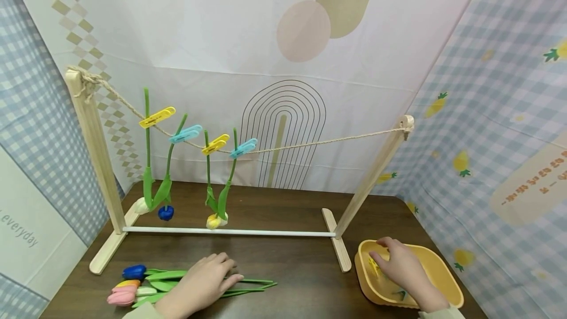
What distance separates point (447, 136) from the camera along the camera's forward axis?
687 millimetres

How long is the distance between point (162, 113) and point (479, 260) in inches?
32.59

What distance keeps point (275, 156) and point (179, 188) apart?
1.168ft

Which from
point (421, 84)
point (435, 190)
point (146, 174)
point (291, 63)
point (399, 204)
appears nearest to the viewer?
point (146, 174)

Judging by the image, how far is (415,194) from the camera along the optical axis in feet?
2.59

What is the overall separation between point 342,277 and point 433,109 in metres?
0.58

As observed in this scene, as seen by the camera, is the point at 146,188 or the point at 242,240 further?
the point at 242,240

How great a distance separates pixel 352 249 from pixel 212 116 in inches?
22.25

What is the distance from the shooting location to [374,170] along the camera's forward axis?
0.44 m

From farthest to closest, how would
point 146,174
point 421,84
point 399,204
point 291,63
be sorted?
point 399,204 → point 421,84 → point 291,63 → point 146,174

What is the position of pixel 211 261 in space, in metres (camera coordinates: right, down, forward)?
(-0.148, 0.236, 0.445)

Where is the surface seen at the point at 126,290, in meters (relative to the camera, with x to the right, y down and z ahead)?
(-0.294, 0.274, 0.400)

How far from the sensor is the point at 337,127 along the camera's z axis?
63.5cm

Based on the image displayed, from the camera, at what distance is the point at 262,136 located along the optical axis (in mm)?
637

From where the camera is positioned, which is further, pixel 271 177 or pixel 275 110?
pixel 271 177

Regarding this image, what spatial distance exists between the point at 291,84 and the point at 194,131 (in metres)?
0.31

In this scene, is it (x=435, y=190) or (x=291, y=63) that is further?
(x=435, y=190)

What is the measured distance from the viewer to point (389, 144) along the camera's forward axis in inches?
15.48

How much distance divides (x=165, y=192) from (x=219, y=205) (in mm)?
113

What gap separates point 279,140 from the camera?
653 mm

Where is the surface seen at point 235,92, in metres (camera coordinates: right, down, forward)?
(-0.111, -0.178, 0.507)

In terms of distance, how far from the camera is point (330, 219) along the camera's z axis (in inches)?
27.23

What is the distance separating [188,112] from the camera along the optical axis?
50.6 cm
